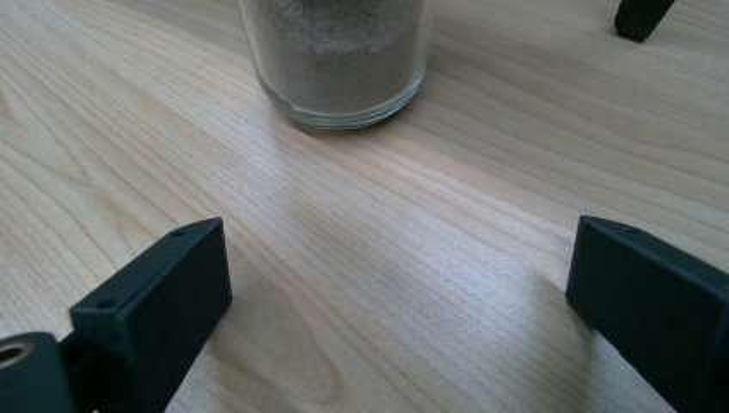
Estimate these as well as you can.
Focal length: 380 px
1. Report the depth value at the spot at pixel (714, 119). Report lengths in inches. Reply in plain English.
Looking through the camera, the spot at pixel (714, 119) is about 5.2 inches away.
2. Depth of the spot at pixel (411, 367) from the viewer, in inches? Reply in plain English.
In this image, the depth of the spot at pixel (411, 367) is roughly 3.4 inches.
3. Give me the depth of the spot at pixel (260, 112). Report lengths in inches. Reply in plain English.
In this image, the depth of the spot at pixel (260, 112) is roughly 5.2 inches.
